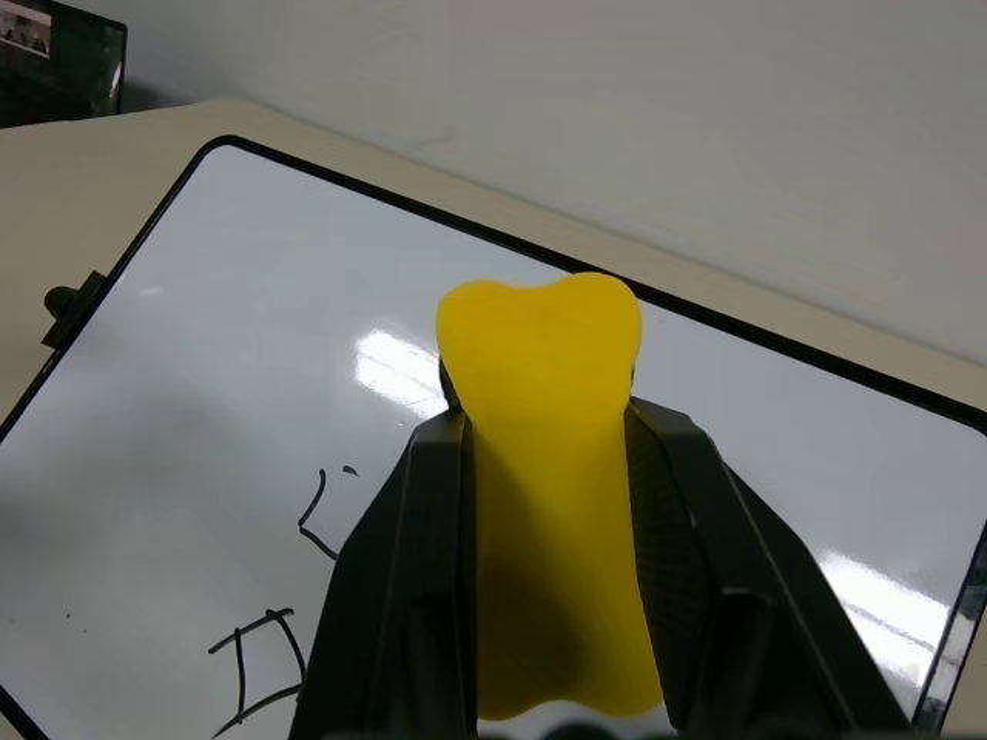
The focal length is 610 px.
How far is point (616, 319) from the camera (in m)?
0.101
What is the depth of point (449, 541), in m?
0.065
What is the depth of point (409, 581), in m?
0.062
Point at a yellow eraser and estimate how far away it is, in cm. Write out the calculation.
Pixel: (540, 358)
Edges: (536, 288), (559, 697)
Size in the image = √((559 − 536)² + (697 − 288)²) = 410 px
True size ≈ 6.3 cm
Distance = focal length × true size ÷ size in the image = 610 × 6.3 ÷ 410 = 9.4 cm
